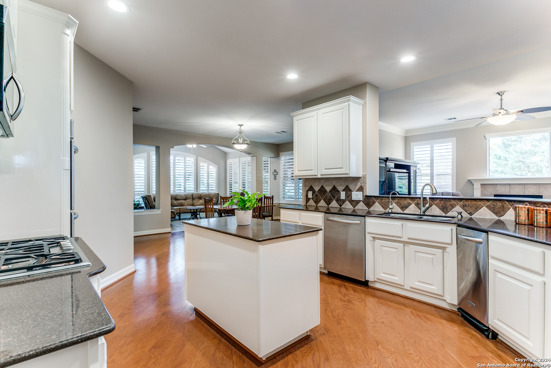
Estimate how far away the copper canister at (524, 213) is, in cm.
219.5
